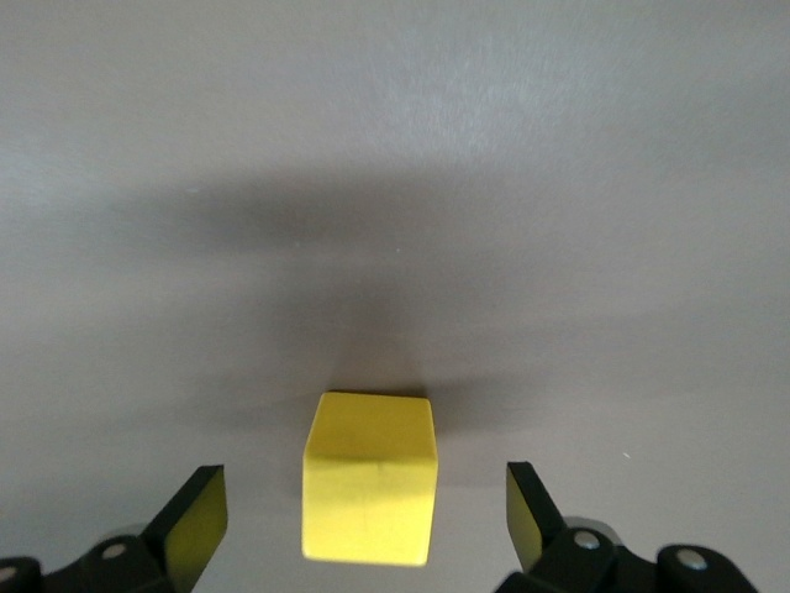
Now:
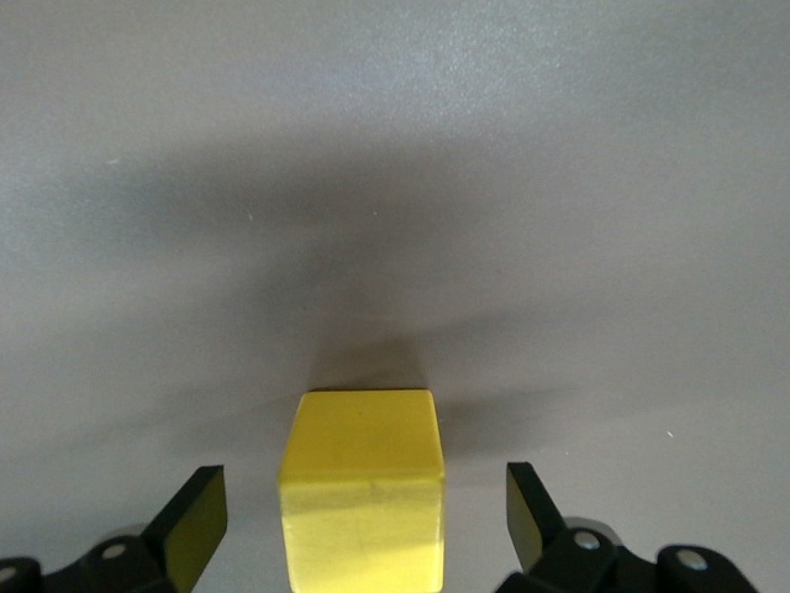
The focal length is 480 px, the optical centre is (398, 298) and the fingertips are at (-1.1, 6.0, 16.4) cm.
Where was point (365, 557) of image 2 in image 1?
[367, 529]
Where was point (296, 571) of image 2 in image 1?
[308, 537]
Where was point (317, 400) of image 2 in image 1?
[335, 399]
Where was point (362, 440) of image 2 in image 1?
[372, 433]
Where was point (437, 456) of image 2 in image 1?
[434, 450]
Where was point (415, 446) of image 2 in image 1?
[416, 441]
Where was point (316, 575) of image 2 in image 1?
[324, 541]
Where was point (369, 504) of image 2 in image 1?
[375, 483]
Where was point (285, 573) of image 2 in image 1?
[298, 539]
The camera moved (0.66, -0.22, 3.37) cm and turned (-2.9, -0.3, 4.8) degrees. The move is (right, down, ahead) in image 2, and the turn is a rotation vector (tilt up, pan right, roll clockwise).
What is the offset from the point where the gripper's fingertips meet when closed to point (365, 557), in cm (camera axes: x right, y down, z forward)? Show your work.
Match in image 1: (367, 529)
Lens distortion: small
Without the rotation = (367, 529) rotated by (2.9, 0.3, -4.8) degrees = (388, 501)
Parallax in y = 501 - 557 = -56 px
Pixels from centre = 501 - 298 = 203 px
Depth = (focal length * move down - pixels from centre * move ahead) / parallax = (480 * (-0.22) - 203 * 3.37) / (-56) = (-105.6 - 684.11) / (-56) = -789.71 / (-56) = 14.1 cm
Right of the camera = (x - centre x) * depth / focal length = (365 - 398) * 14.1 / 480 = -1.0 cm
Down from the camera = (y - centre y) * depth / focal length = (557 - 298) * 14.1 / 480 = 7.6 cm
Offset = (right, down, depth) - fingertips = (-1.0, 7.6, 14.1) - (-1.1, 6.0, 16.4) = (0.1, 1.6, -2.3) cm
Between the fingers? maybe
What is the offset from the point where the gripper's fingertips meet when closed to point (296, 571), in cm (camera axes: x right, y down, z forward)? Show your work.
Match in image 1: (308, 537)
Lens distortion: small
Without the rotation = (308, 537) rotated by (2.9, 0.3, -4.8) degrees = (332, 514)
Parallax in y = 514 - 571 = -57 px
Pixels from centre = 514 - 298 = 216 px
Depth = (focal length * move down - pixels from centre * move ahead) / parallax = (480 * (-0.22) - 216 * 3.37) / (-57) = (-105.6 - 727.92) / (-57) = -833.52 / (-57) = 14.6 cm
Right of the camera = (x - centre x) * depth / focal length = (296 - 398) * 14.6 / 480 = -3.1 cm
Down from the camera = (y - centre y) * depth / focal length = (571 - 298) * 14.6 / 480 = 8.3 cm
Offset = (right, down, depth) - fingertips = (-3.1, 8.3, 14.6) - (-1.1, 6.0, 16.4) = (-2.0, 2.3, -1.8) cm
Between the fingers? no
